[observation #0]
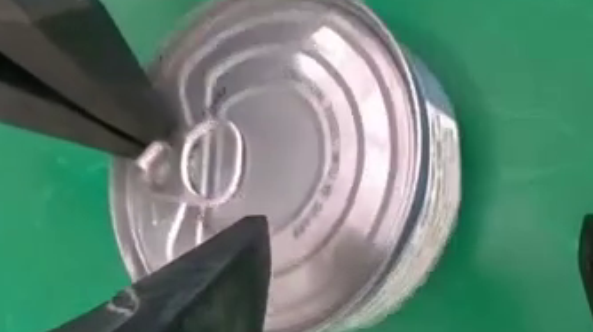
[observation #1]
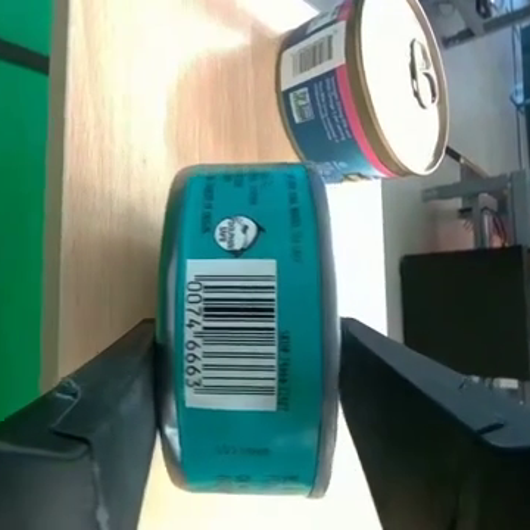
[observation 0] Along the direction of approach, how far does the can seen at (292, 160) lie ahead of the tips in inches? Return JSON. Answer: {"value_in": 1.2}
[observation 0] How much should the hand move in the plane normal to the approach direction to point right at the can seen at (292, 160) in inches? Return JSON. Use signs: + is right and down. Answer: {"right_in": -1.3, "down_in": -0.2}
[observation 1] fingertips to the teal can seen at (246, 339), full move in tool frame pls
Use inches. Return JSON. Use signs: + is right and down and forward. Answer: {"right_in": -0.2, "down_in": -0.4, "forward_in": -0.6}
